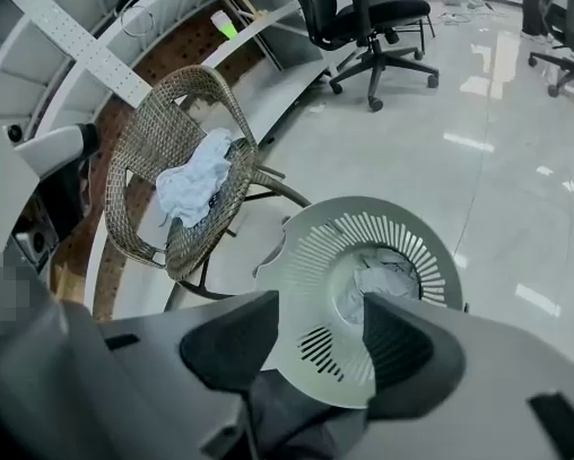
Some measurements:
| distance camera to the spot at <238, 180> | 0.329 m |
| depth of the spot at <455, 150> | 0.391 m |
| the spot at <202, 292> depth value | 0.447 m |
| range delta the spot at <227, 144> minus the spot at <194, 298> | -0.609 m |
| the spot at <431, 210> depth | 0.417 m |
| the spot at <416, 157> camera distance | 0.483 m |
